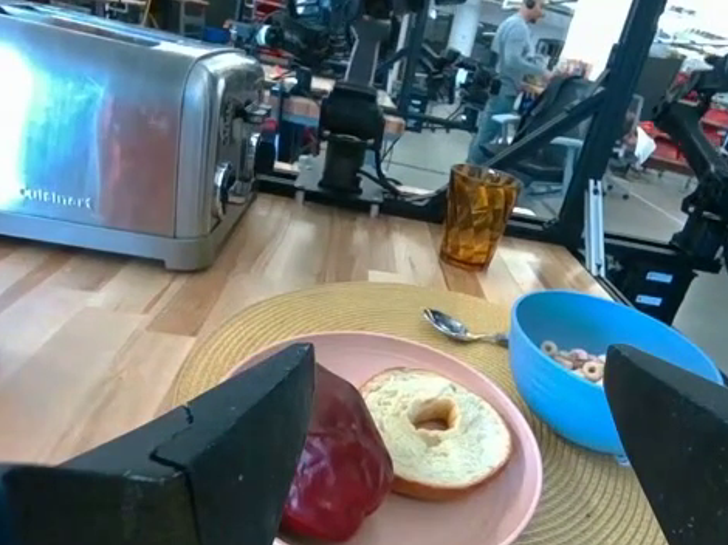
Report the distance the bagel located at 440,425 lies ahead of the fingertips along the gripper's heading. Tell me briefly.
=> 17.7 centimetres.
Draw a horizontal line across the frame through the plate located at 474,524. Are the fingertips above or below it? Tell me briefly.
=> The fingertips appear above the plate located at 474,524 in the frame.
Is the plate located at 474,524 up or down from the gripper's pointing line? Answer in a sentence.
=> The gripper should go down.
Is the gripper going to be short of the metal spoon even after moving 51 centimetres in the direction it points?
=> No.
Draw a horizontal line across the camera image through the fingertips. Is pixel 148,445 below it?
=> Yes.
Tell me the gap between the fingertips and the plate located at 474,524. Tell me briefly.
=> approx 19.0 centimetres
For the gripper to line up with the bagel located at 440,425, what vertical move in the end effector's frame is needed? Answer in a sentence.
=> It's 14.3 centimetres down.
